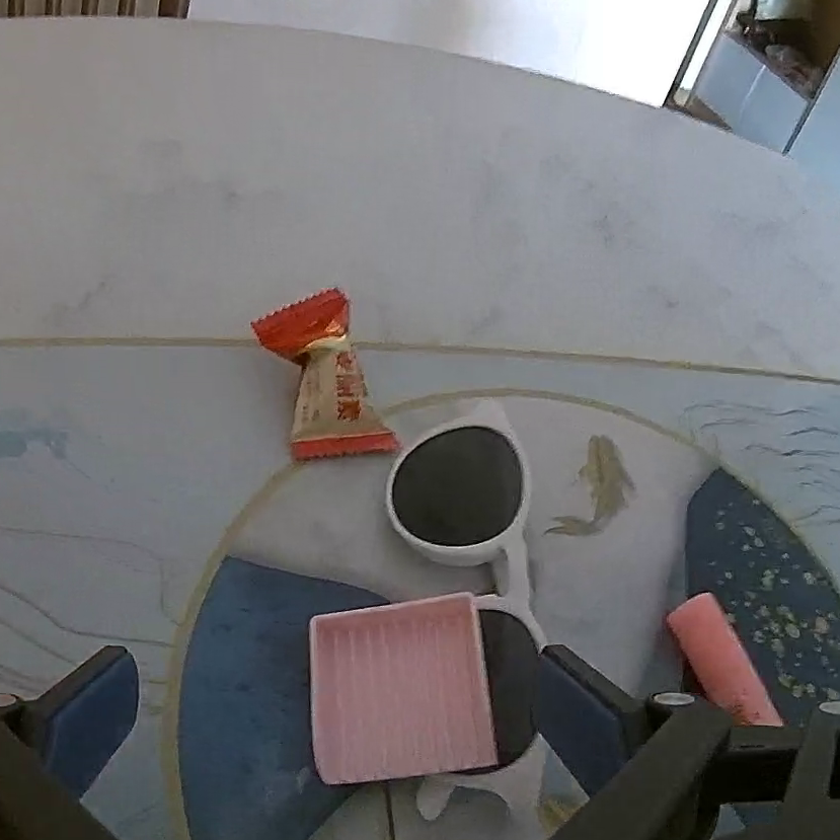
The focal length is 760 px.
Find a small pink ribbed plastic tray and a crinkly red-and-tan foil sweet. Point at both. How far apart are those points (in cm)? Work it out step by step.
Small pink ribbed plastic tray: pixel (396, 677), depth ≈ 17.8 cm
Crinkly red-and-tan foil sweet: pixel (334, 421), depth ≈ 23.3 cm
Offset in the image plane ≈ 6.7 cm
Depth offset = 23.3 - 17.8 = 5.5 cm
Total distance = √(offset in the image plane² + depth offset²) = √(6.7² + 5.5²) = 8.7 cm
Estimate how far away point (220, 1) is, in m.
0.950
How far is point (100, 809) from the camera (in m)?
0.160
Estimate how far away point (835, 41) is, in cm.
202.2
